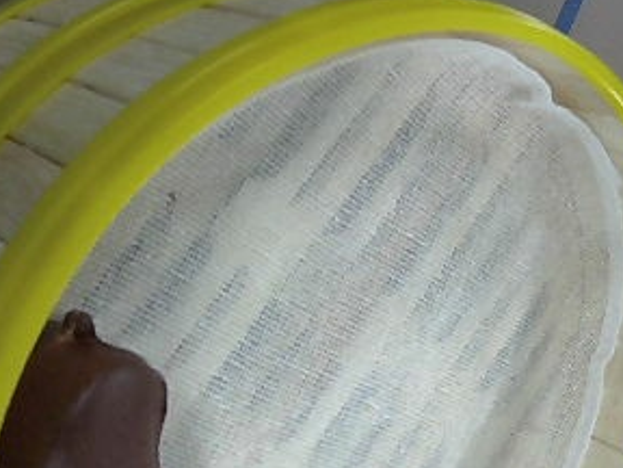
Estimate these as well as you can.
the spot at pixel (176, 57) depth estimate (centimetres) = 20.7
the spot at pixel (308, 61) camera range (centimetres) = 20.1
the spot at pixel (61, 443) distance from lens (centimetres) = 19.0
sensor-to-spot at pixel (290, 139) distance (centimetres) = 24.4
